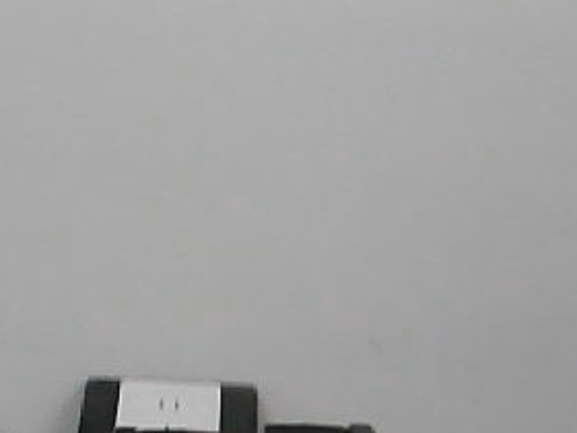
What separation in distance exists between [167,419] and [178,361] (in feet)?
0.214

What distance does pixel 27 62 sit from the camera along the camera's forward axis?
797 mm

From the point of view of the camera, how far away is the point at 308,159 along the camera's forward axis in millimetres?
826

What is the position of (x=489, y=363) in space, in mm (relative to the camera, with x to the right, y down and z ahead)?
(170, 126, 877)

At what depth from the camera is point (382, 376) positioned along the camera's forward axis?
0.875 m

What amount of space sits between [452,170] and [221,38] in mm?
215

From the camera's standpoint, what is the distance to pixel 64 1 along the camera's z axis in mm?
787

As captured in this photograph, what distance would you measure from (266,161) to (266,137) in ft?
0.067

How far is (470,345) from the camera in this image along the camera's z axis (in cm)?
87.2

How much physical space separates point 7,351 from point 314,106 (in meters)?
0.331

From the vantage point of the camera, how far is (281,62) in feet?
2.648

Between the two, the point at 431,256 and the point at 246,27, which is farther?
the point at 431,256

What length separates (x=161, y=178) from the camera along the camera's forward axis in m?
0.824

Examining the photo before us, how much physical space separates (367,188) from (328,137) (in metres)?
0.054

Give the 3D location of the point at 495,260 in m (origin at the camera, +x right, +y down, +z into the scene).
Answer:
(0.171, 0.037, 0.855)

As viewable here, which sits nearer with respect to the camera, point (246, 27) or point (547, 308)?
point (246, 27)

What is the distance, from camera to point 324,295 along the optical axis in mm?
855

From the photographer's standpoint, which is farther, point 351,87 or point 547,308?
point 547,308

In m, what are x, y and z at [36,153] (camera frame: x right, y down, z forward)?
(-0.204, -0.051, 0.813)

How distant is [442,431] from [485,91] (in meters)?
0.296

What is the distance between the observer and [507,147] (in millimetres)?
833
